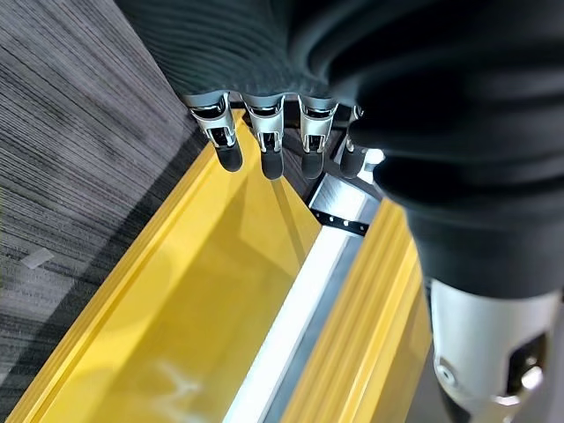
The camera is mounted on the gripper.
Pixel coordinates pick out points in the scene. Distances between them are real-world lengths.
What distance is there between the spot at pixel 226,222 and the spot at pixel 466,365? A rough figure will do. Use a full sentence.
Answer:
The spot at pixel 466,365 lies at a distance from the spot at pixel 226,222 of about 19 inches.
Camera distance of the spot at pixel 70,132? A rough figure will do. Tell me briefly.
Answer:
The spot at pixel 70,132 sits 18 inches from the camera.
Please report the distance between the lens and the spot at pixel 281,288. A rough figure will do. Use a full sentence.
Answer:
From the viewpoint of this photo, the spot at pixel 281,288 is 29 inches away.
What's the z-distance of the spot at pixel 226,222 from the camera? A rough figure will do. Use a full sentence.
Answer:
Measured from the camera, the spot at pixel 226,222 is 21 inches away.
